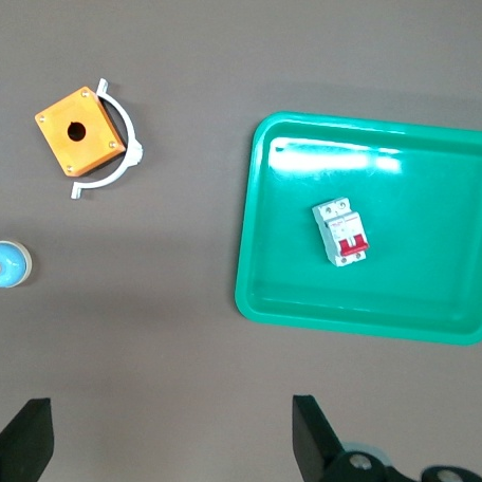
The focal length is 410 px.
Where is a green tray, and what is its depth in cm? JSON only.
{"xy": [260, 211], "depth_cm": 52.2}
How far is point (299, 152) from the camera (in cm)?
51.5
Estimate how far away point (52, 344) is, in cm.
57.2
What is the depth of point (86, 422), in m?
0.588
